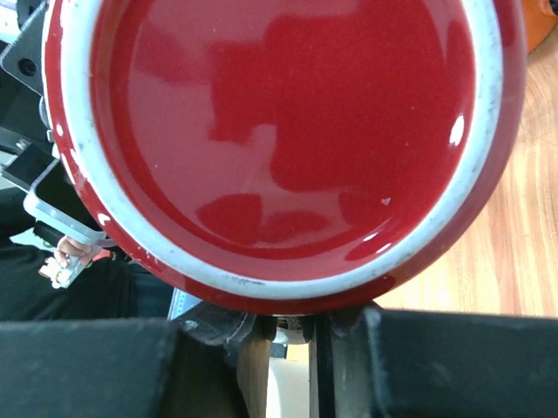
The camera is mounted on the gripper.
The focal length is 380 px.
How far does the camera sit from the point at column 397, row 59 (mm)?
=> 81 mm
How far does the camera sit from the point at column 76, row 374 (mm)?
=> 32 mm
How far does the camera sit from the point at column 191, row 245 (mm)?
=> 84 mm
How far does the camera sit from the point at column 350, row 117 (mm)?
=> 86 mm
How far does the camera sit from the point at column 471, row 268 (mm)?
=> 262 mm
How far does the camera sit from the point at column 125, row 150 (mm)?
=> 86 mm
